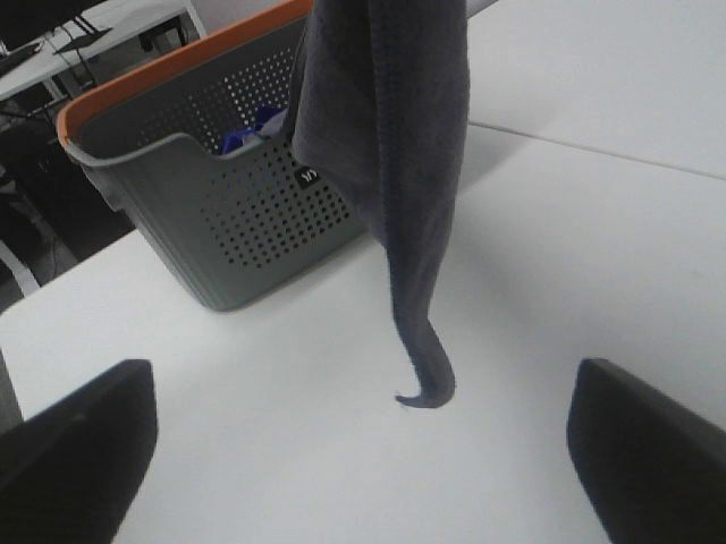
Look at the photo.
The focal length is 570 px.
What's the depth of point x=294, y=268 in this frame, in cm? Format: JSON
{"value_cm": 56.6}

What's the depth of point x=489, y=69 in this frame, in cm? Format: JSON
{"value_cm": 83.0}

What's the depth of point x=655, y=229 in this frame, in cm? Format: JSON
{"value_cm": 49.2}

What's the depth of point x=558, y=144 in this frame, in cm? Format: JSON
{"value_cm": 63.4}

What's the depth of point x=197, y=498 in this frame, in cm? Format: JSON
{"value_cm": 41.0}

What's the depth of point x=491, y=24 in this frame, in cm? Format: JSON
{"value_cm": 96.0}

